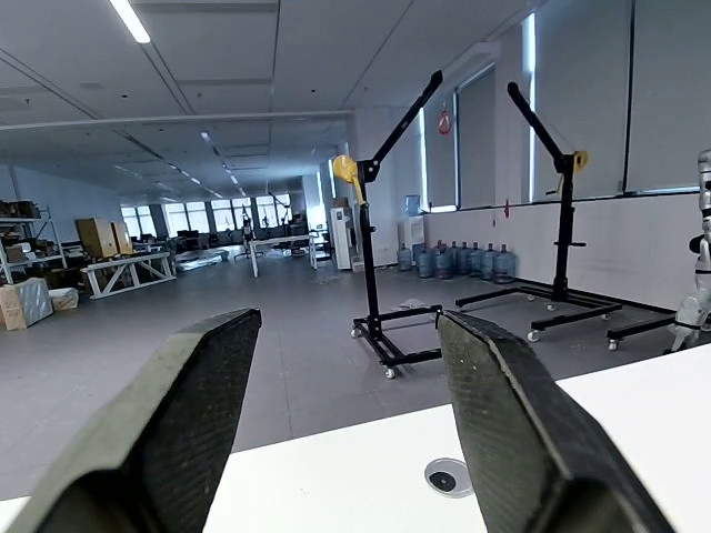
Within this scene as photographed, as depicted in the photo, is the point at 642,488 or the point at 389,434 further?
the point at 389,434

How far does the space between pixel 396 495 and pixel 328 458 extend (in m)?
0.10

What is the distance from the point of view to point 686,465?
1.186 feet

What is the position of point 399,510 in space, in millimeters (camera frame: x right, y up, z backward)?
(46, -228, -352)

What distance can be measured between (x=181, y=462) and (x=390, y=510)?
1.178 feet

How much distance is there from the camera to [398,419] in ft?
1.63

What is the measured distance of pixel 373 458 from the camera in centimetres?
42.7

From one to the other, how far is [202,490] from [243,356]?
0.104ft

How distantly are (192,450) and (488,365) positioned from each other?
6.0cm

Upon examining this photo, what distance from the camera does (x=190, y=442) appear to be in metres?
0.06

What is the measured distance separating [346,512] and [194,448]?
13.95 inches

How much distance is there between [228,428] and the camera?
0.261 ft

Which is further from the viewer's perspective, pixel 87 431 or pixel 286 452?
pixel 286 452

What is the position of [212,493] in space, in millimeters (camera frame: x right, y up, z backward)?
(-30, -43, -72)

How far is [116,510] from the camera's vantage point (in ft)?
0.17

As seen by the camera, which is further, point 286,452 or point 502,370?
point 286,452

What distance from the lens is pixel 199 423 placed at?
0.07m

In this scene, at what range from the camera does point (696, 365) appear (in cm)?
54.8

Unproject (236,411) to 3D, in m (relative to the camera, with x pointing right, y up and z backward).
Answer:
(-0.030, -0.030, -0.085)

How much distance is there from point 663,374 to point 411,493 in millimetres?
468

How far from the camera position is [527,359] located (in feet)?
0.21
